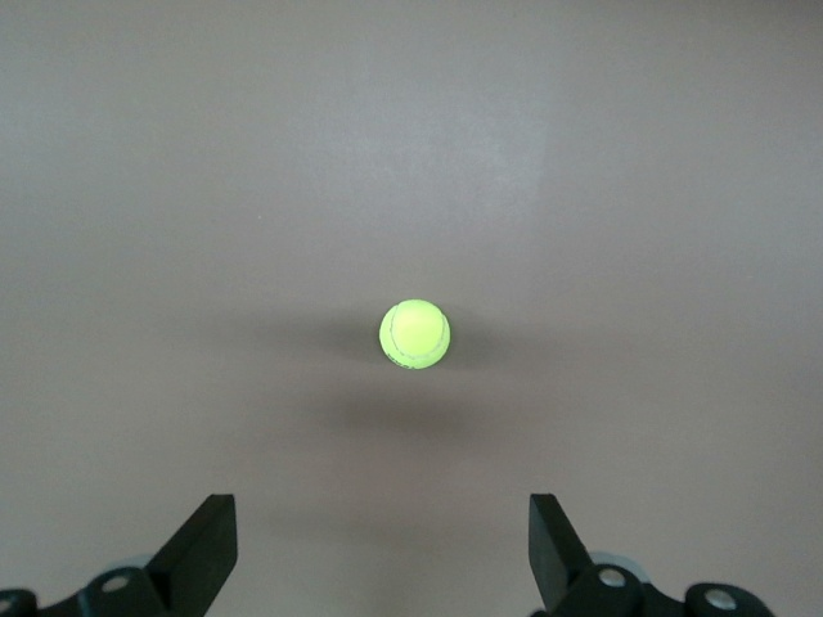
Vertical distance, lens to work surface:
19.6 inches
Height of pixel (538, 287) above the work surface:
0.0 inches
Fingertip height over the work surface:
13.6 inches
